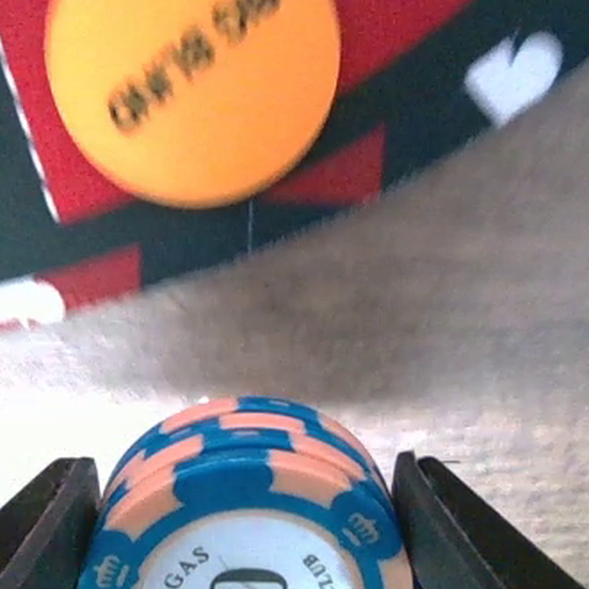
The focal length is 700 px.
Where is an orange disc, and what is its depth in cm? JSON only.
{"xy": [191, 52], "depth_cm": 11.5}
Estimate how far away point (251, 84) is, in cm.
11.6
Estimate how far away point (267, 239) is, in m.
0.125
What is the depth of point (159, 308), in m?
0.132
